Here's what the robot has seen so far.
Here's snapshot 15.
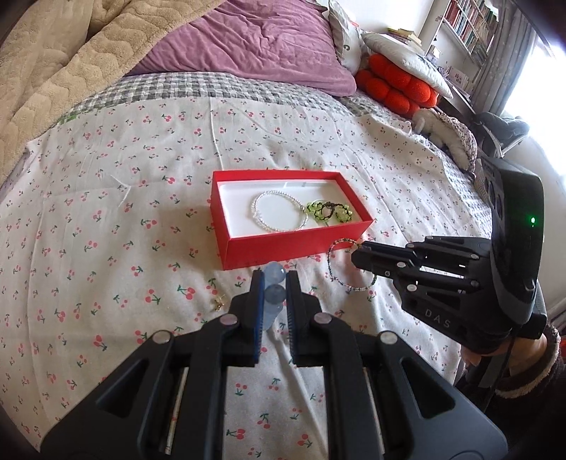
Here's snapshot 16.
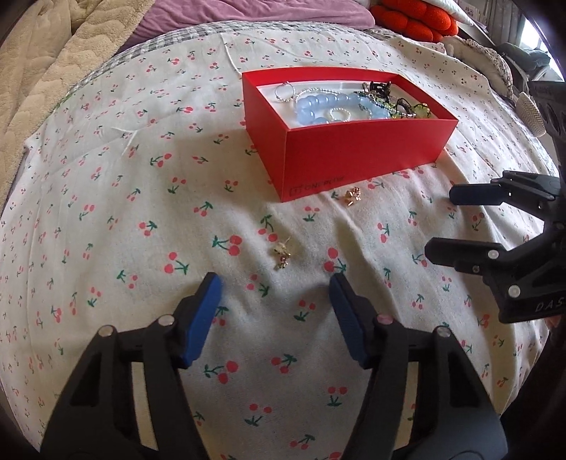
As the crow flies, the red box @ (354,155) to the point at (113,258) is seventeen centimetres.
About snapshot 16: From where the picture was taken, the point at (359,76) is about seventeen centimetres away.
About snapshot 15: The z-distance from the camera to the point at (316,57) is fifty-nine centimetres.
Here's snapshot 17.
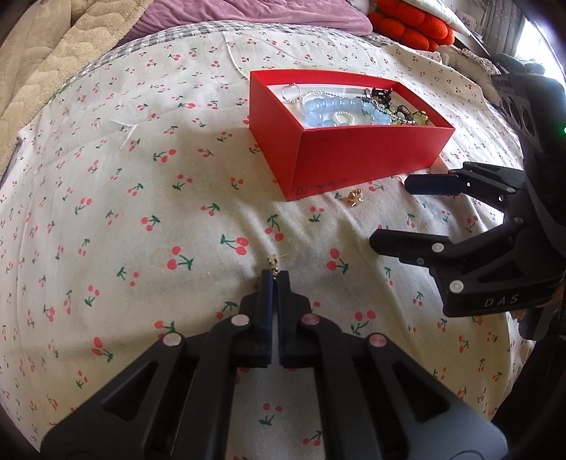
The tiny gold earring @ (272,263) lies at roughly twelve centimetres from the camera.
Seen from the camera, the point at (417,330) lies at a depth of eleven centimetres.
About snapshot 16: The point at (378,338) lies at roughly seven centimetres from the camera.
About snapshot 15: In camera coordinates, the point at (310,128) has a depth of forty-four centimetres.
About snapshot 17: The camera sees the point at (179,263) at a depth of eleven centimetres.
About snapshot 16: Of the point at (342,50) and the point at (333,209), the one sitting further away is the point at (342,50).
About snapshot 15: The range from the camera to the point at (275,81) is fifty-eight centimetres.
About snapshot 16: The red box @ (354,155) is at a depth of thirteen centimetres.
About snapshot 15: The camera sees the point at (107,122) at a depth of twenty-seven centimetres.
